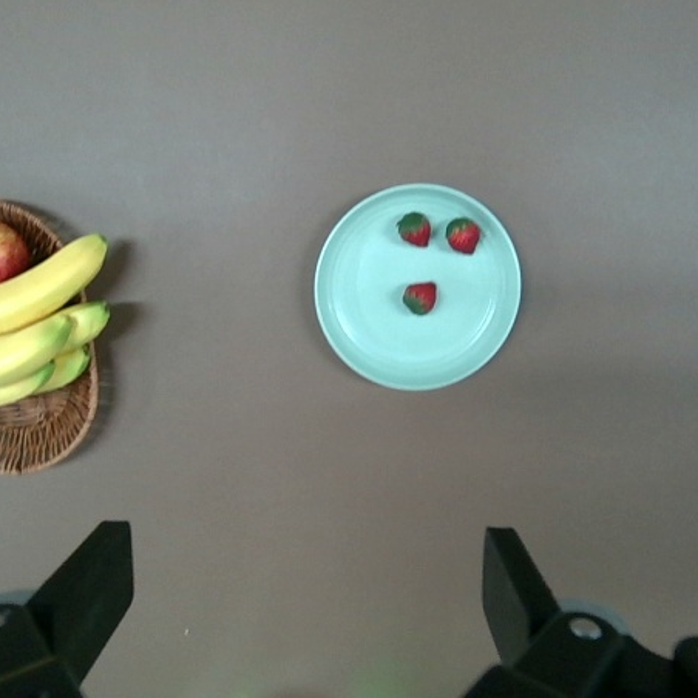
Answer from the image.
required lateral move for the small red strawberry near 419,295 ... Right.
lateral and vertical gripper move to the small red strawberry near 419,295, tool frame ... Right by 7.9 cm and up by 6.3 cm.
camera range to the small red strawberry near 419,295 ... 57.3 cm.
